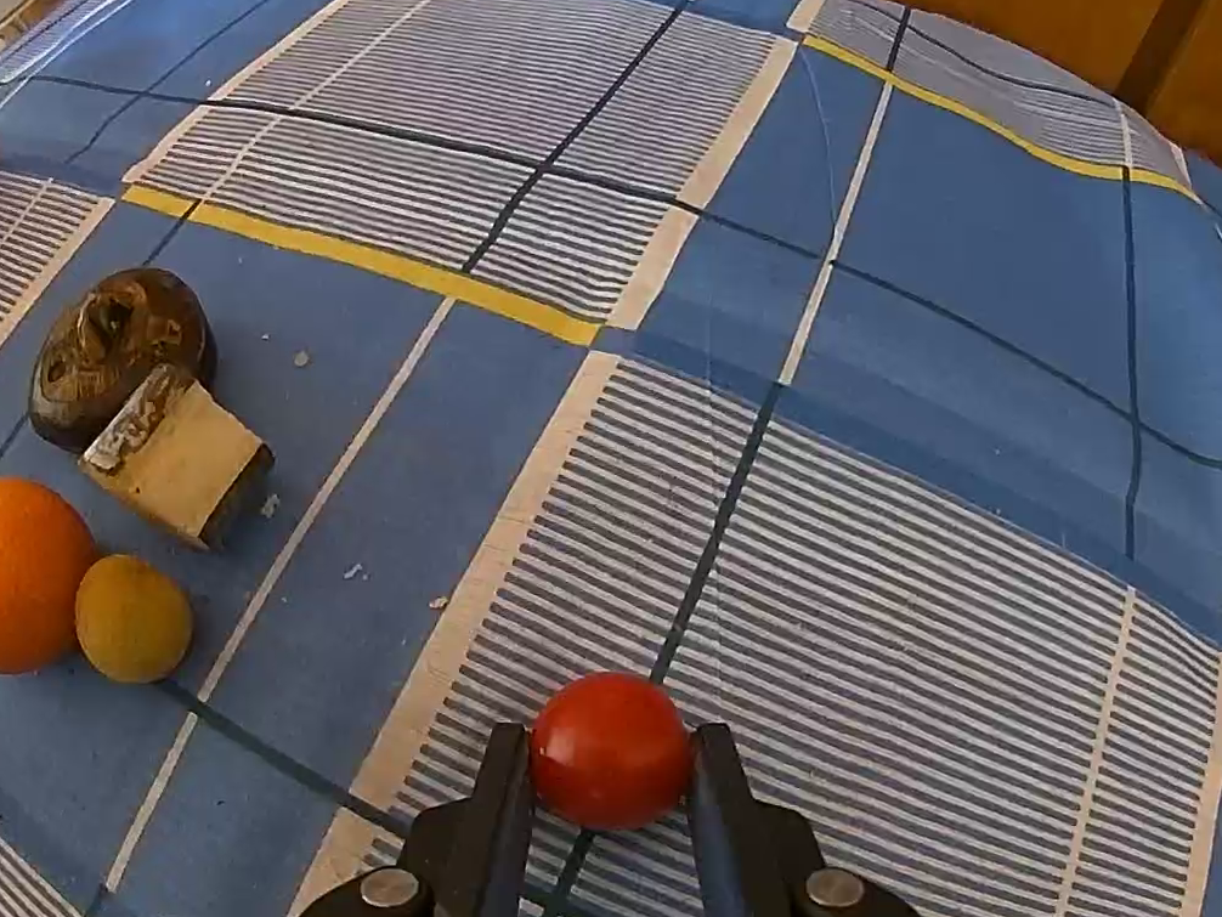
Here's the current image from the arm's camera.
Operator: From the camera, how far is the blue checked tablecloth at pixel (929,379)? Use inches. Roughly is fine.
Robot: Around 6 inches.
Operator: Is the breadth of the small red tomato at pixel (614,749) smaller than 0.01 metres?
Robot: Nope.
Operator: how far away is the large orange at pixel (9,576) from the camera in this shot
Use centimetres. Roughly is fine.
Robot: Around 10 centimetres.
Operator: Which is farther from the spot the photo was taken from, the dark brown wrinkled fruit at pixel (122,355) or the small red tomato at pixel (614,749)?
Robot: The dark brown wrinkled fruit.
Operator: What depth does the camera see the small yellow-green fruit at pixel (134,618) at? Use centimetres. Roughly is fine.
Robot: Around 11 centimetres.
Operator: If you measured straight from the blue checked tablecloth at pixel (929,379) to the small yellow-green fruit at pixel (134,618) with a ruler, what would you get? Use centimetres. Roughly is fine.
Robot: Around 17 centimetres.
